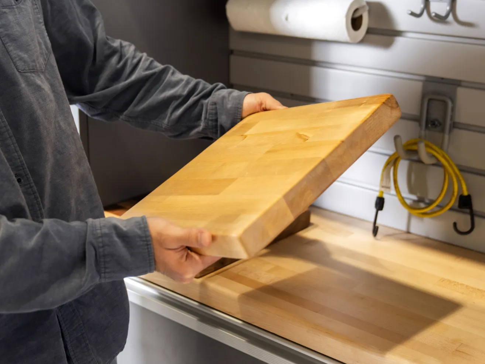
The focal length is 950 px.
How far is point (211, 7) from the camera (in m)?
2.111
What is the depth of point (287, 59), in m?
2.090
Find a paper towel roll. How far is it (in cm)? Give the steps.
Pixel: (299, 16)
Opposite edges: (225, 7), (367, 20)
Size in pixels = √((367 − 225)² + (20 − 7)²) = 143 px
True size ≈ 28.4 cm
Depth = focal length × true size ÷ size in pixels = 950 × 28.4 ÷ 143 = 188.7 cm
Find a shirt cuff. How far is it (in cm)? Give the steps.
Pixel: (122, 247)
Opposite edges: (107, 218), (137, 275)
Size in pixels = √((137 − 107)² + (275 − 218)²) = 64 px
True size ≈ 8.5 cm
Depth = focal length × true size ÷ size in pixels = 950 × 8.5 ÷ 64 = 126.2 cm
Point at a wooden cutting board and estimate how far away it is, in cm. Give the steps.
Pixel: (268, 171)
Opposite edges: (122, 216), (396, 103)
Size in pixels = √((396 − 122)² + (216 − 103)²) = 296 px
True size ≈ 42.9 cm
Depth = focal length × true size ÷ size in pixels = 950 × 42.9 ÷ 296 = 137.7 cm
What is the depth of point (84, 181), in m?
1.465
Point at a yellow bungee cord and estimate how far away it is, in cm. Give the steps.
Pixel: (433, 206)
Opposite edges: (380, 177), (471, 196)
Size in pixels = √((471 − 380)² + (196 − 177)²) = 93 px
True size ≈ 18.0 cm
Depth = focal length × true size ÷ size in pixels = 950 × 18.0 ÷ 93 = 183.9 cm
